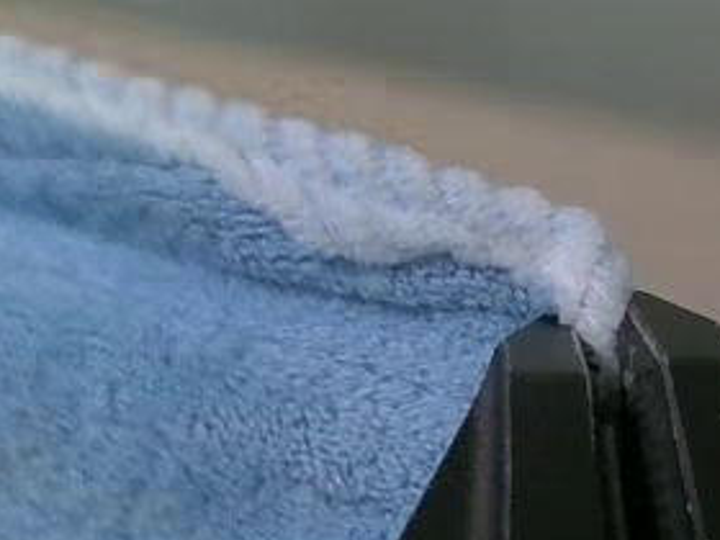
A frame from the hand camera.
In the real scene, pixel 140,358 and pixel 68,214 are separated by 2.1 centimetres, point to point.
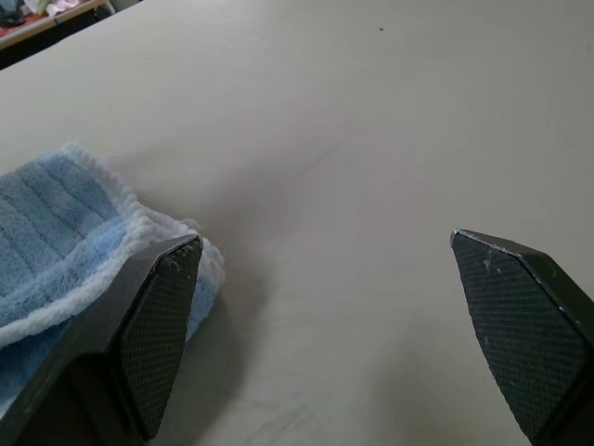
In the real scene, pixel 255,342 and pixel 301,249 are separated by 5.0 centimetres, point to point.
